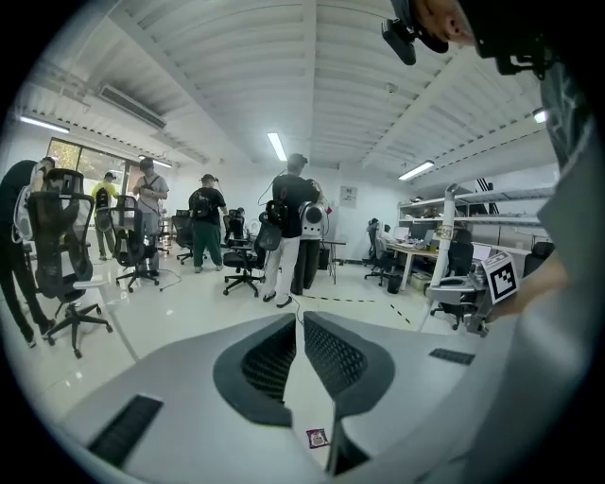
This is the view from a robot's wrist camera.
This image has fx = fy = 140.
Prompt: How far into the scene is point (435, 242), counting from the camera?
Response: Point (435, 242) sits about 108.5 inches away.

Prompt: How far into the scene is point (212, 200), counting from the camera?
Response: Point (212, 200) sits about 87.5 inches away.

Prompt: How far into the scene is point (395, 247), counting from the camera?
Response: Point (395, 247) sits about 114.9 inches away.

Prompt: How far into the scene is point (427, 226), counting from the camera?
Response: Point (427, 226) sits about 106.9 inches away.

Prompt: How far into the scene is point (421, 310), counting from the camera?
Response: Point (421, 310) sits about 66.5 inches away.

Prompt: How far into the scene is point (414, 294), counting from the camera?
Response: Point (414, 294) sits about 88.1 inches away.

